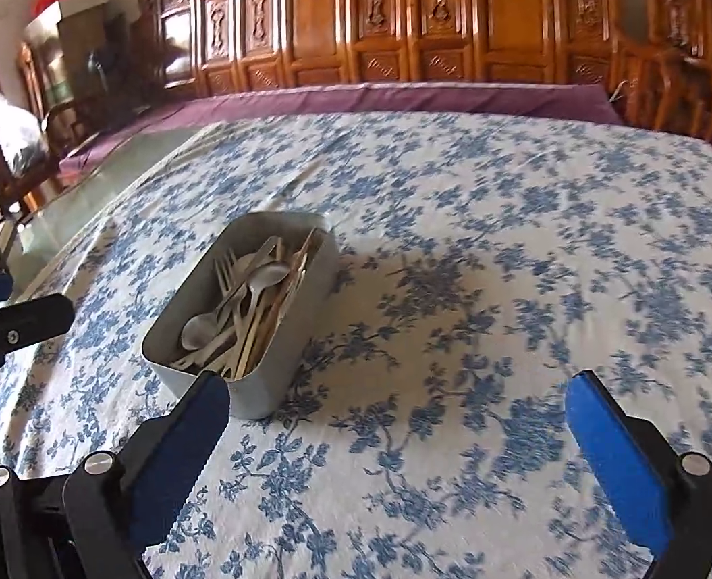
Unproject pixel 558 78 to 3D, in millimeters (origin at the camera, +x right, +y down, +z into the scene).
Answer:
(632, -667, 1080)

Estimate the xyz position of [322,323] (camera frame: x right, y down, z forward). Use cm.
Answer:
(-3.1, 3.1, 38.2)

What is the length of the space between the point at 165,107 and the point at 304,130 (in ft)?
4.199

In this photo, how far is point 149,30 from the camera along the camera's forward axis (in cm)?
152.3

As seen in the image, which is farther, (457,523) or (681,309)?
(681,309)

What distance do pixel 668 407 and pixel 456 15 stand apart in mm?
1297

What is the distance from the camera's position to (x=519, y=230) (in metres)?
0.433

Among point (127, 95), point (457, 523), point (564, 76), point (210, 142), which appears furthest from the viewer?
point (127, 95)

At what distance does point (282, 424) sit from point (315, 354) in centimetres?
7.1

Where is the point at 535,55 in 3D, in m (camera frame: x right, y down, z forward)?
(0.554, -0.734, 1.071)

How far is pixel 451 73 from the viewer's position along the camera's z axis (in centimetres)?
120.9

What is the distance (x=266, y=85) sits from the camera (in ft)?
4.818

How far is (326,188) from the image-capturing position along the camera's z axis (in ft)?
1.845

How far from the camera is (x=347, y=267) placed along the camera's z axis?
0.433m

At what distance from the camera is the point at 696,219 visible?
39.0cm

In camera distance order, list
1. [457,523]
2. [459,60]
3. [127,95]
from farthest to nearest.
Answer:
[127,95]
[459,60]
[457,523]

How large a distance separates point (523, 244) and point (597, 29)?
3.553ft

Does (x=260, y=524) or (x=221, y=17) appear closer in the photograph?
(x=260, y=524)

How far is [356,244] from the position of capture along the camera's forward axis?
18.09 inches

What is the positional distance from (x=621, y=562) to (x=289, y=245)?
1.351 ft

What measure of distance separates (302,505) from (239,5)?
1.723 m

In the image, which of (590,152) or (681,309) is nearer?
(681,309)

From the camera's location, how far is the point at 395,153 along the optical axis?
0.614 m
